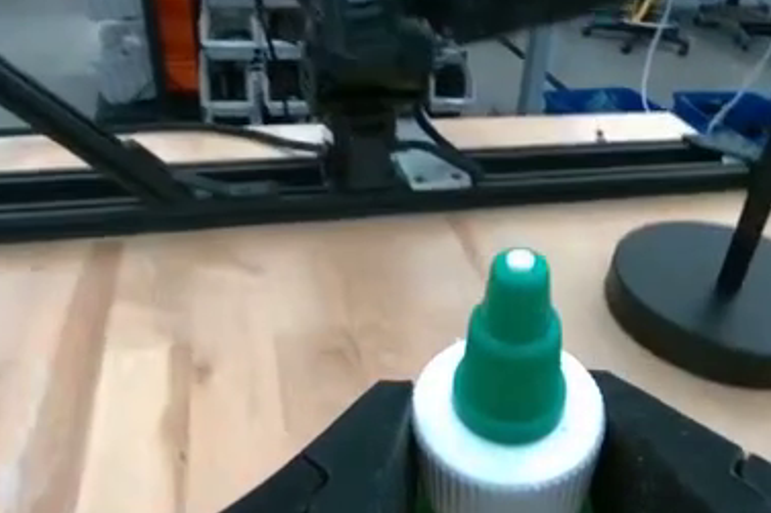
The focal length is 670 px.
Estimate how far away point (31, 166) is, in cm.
50.5
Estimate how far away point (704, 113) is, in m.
2.692
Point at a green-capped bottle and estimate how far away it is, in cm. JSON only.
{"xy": [506, 393], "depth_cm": 8.4}
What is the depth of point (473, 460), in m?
0.086
